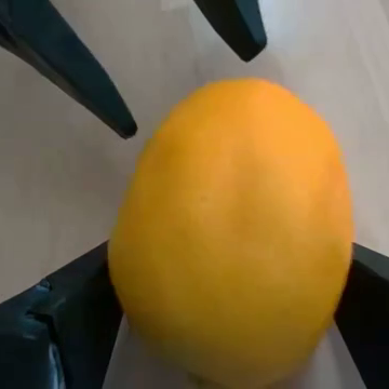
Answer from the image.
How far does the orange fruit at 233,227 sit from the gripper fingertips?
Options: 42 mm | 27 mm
42 mm
